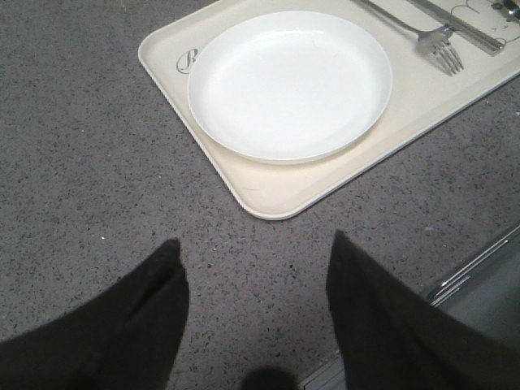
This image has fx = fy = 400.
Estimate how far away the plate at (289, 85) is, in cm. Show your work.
Physical size ~ 18.2 cm
Opposite edges: (188, 87), (391, 87)
Size in the image = 391 - 188 = 203 px
Distance = focal length * physical size / size in the image = 400 * 18.2 / 203 = 35.9 cm
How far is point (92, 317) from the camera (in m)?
0.07
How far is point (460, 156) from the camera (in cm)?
32.0
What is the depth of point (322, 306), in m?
0.27
